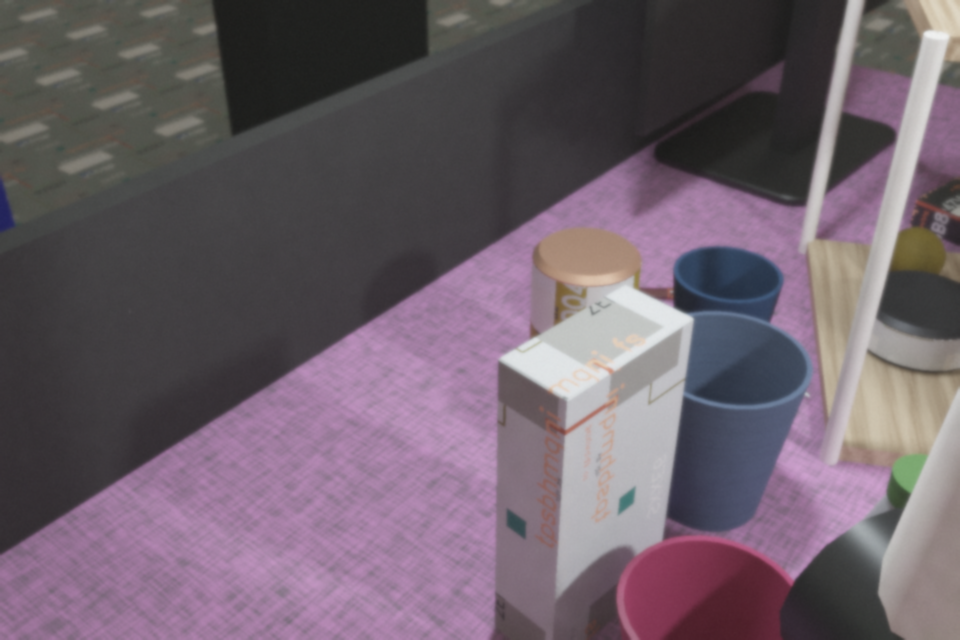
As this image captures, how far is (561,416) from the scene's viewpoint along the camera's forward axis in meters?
0.421

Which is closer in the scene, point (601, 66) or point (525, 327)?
point (525, 327)

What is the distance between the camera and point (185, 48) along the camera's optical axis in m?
3.868

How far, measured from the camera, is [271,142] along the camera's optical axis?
0.626 meters

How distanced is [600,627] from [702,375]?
0.166m

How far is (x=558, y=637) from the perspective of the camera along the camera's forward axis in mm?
501

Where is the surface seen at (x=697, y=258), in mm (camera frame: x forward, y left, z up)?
(668, -142, 40)

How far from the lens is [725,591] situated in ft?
1.611

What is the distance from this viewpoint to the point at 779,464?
63.9cm

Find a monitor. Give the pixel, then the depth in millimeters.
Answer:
[741,129], 1038 millimeters

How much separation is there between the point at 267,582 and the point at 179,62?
3.505 m

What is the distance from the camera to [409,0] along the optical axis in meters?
2.578

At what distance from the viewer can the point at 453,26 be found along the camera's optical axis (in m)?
4.081

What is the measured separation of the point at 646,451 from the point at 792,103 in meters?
0.587

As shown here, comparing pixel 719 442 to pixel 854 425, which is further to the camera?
pixel 854 425

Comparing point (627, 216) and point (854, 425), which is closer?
point (854, 425)

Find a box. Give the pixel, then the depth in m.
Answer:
[584,461], 0.446 m

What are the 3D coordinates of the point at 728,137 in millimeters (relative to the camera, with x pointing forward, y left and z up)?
(1022, -248, 182)

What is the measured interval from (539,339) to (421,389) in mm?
264
